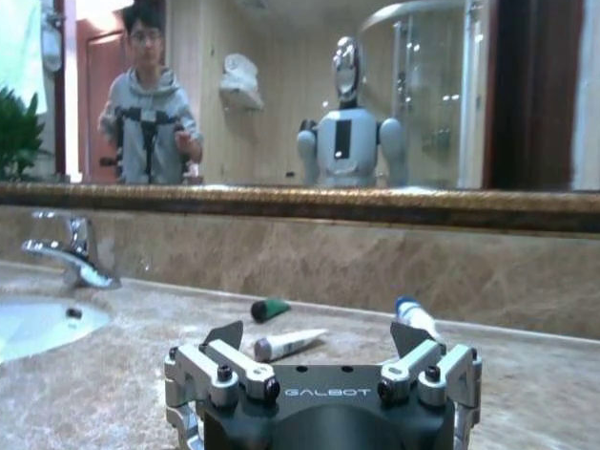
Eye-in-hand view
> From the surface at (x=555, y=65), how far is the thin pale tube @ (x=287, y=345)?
1.373 m
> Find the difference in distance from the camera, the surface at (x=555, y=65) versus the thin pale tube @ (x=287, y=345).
0.764 m
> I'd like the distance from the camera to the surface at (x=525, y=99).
1.411 m
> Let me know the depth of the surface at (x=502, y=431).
0.285 m
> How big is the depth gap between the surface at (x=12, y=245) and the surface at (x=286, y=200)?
0.244 m
